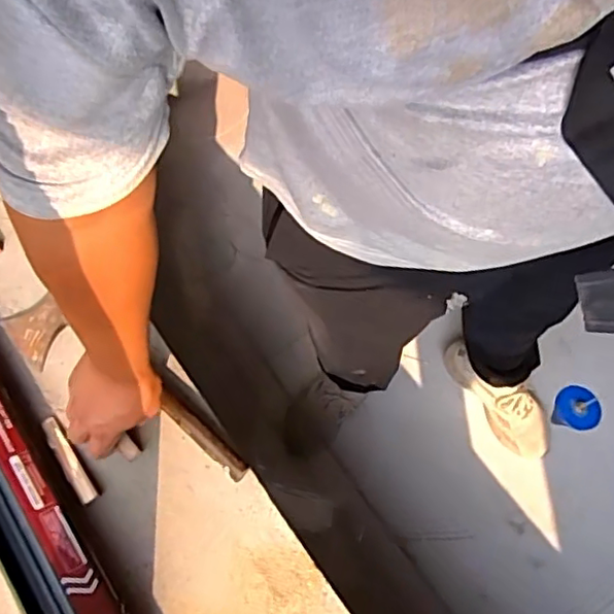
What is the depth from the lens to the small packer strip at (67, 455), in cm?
75.7
